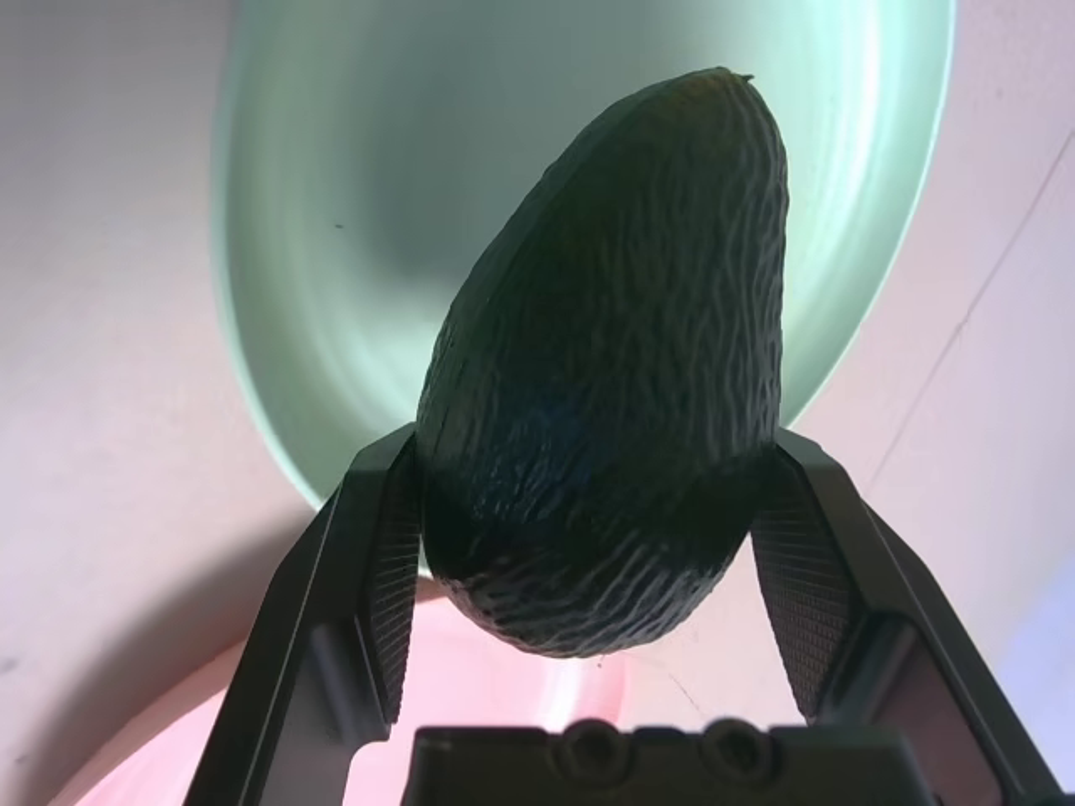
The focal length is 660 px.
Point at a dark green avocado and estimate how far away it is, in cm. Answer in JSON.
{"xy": [612, 353], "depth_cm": 8.6}
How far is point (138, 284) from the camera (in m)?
0.119
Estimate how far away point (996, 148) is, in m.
0.239
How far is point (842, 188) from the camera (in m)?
0.202
